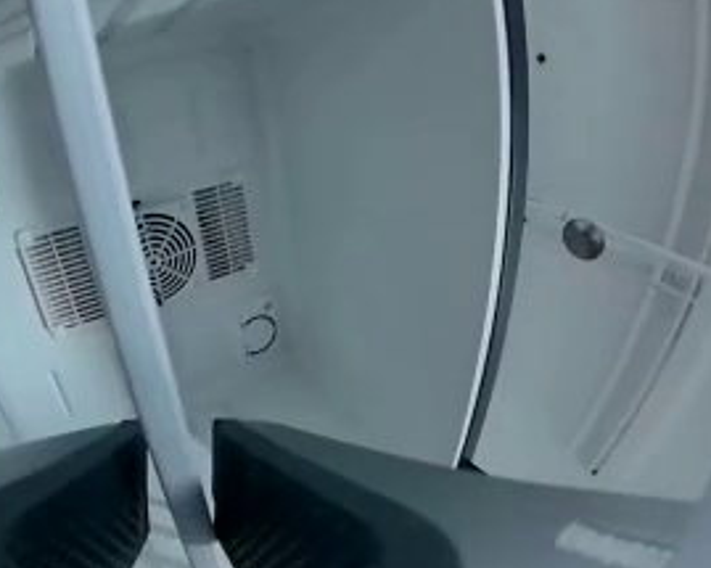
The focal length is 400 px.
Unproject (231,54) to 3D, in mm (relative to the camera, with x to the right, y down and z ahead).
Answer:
(-84, -178, 268)

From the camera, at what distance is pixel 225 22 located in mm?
217

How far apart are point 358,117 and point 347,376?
0.21 metres

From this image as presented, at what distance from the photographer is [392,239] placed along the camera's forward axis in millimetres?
266

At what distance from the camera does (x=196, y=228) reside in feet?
1.02

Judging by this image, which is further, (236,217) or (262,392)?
(262,392)

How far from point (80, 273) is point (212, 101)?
0.17 m

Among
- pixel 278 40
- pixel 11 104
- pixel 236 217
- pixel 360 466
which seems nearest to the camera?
pixel 360 466

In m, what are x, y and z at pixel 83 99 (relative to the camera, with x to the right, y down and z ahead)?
(-0.045, -0.033, 0.053)

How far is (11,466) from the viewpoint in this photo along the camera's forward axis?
0.05 metres

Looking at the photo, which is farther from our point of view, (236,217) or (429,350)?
(236,217)

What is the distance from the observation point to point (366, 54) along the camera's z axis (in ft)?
0.71

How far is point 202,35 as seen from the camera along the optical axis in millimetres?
234

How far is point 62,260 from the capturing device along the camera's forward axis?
0.777 ft

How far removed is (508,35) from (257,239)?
24.9 centimetres

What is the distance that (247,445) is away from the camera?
8.8 centimetres

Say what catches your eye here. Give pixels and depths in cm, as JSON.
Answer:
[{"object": "fan grille", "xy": [165, 254], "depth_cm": 29.7}]

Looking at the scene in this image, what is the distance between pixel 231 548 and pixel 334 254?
22.9 cm
